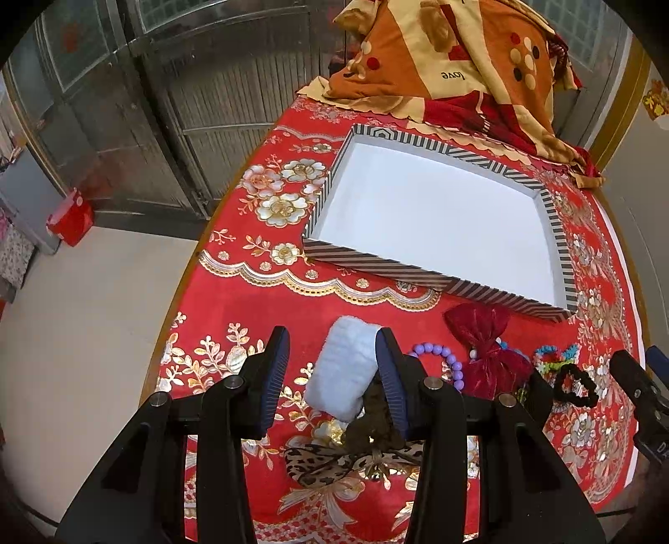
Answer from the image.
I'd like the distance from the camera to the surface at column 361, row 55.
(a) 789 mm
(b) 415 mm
b
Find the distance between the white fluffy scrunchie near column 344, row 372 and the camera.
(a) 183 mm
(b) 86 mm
a
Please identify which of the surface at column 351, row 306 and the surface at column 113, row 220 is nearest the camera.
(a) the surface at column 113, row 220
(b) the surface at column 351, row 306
b
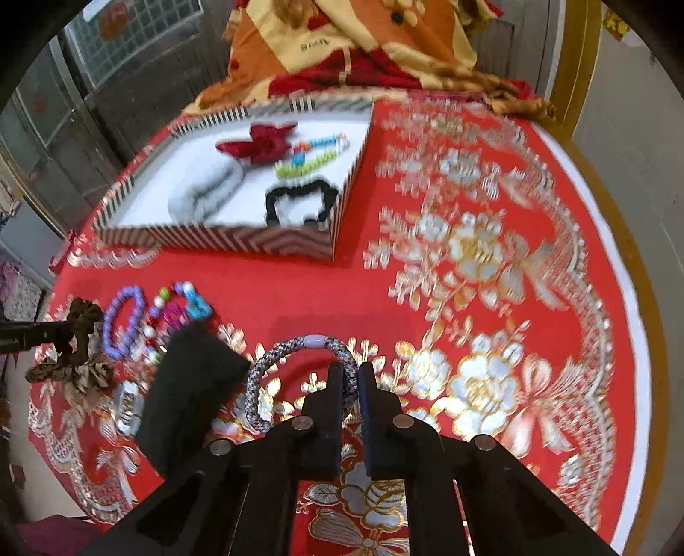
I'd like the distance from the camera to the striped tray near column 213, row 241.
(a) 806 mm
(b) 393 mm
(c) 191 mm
c
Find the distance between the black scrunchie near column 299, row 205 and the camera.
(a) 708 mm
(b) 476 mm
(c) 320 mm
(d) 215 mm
d
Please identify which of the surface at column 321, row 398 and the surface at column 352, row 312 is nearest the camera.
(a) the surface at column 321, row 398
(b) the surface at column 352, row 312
a
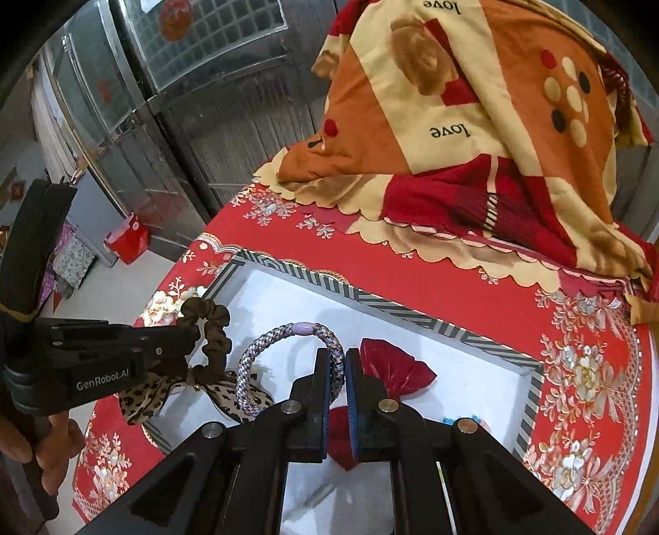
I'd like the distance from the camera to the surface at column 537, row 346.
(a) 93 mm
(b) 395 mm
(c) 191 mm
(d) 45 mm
c
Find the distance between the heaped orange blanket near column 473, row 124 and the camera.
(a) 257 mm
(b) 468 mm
a
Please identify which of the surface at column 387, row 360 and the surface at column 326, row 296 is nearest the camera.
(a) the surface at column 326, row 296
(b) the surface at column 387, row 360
b
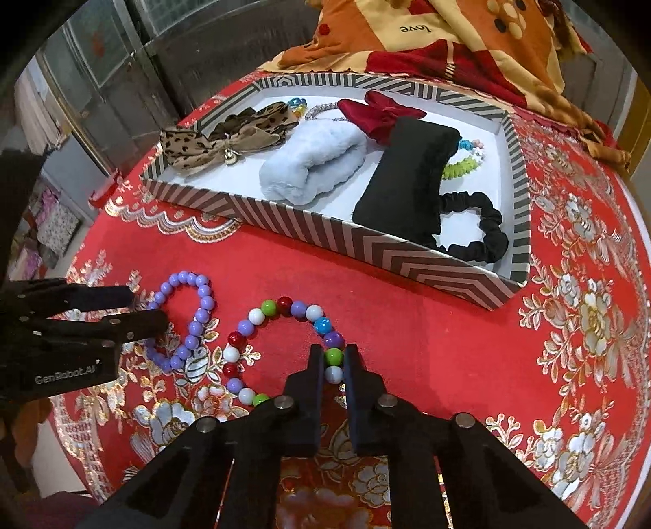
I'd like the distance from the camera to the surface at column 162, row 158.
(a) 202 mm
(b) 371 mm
a
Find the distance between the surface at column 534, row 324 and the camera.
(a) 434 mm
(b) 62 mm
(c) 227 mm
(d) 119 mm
d
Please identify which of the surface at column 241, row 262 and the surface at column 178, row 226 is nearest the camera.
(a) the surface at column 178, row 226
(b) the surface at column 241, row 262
b
